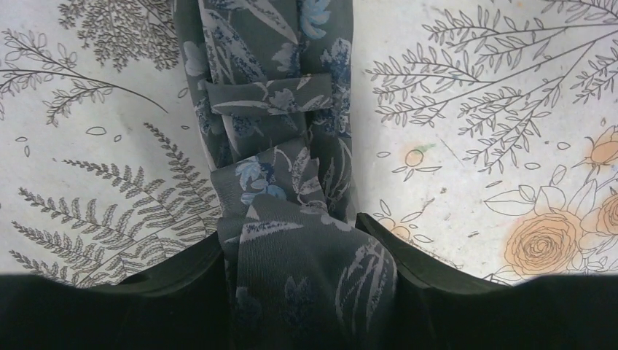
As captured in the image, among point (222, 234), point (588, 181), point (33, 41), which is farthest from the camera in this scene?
point (588, 181)

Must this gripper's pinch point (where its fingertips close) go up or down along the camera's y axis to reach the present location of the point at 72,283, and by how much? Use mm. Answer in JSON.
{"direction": "down", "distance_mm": 37}

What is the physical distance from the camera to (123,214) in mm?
152

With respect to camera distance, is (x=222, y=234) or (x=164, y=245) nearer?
(x=222, y=234)

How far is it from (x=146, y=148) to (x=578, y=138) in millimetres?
198

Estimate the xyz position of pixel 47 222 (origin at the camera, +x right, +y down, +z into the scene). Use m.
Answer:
(-0.129, 0.021, 0.153)

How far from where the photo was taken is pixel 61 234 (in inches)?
6.11

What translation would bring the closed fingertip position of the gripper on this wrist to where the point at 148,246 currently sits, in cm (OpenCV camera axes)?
(-8.1, 1.6, 1.0)

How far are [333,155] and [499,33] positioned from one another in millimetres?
84

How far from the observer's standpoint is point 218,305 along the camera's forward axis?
0.293ft

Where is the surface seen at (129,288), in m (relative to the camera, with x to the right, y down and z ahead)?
(-0.036, 0.022, 0.061)

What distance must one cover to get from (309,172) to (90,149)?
10.1 centimetres

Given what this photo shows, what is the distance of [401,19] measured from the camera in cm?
12.4

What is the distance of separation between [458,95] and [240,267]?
0.114 m

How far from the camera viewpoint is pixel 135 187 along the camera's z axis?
0.147m

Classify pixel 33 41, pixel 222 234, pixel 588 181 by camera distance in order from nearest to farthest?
pixel 222 234 → pixel 33 41 → pixel 588 181

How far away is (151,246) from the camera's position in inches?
6.25

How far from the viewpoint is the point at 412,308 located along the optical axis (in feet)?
0.227

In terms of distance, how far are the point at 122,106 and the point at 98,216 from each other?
0.190 feet

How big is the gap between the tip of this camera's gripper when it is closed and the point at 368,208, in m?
0.031

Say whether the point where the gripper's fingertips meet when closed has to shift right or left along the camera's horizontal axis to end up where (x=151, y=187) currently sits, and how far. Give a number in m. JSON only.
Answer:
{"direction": "left", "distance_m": 0.073}

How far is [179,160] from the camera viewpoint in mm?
143

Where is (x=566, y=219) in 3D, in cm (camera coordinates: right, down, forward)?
(13.1, 2.1, 15.8)

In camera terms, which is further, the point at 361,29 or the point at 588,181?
the point at 588,181

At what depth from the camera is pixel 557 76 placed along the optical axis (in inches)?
5.22

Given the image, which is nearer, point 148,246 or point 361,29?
point 361,29

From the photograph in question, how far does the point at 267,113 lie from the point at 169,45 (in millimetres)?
50
